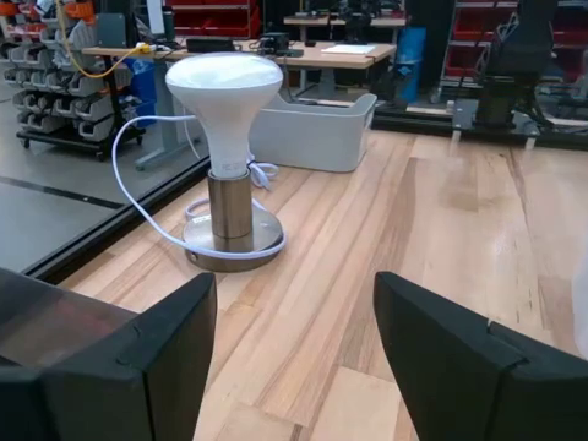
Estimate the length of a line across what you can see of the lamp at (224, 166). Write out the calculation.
Real size ≈ 18.6 cm
Endpoints: (223, 53), (225, 271)
Size in pixels = √((225 - 223)² + (271 - 53)²) = 218 px
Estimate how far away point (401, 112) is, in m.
0.77
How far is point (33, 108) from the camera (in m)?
3.11
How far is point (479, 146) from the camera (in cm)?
64.2
